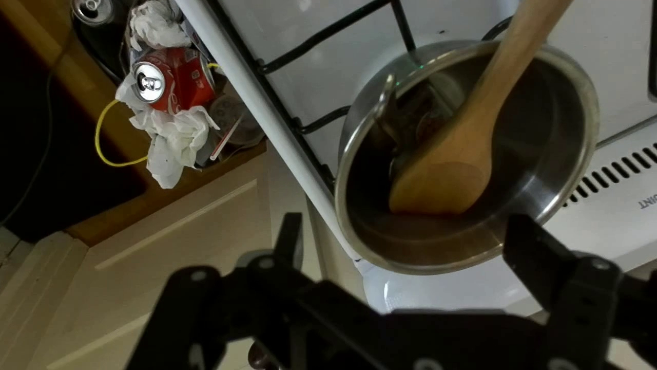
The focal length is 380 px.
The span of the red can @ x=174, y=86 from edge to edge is 10.2 cm.
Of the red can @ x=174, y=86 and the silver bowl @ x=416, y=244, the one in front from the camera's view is the silver bowl.
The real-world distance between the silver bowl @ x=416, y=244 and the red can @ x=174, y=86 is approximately 38.7 cm.
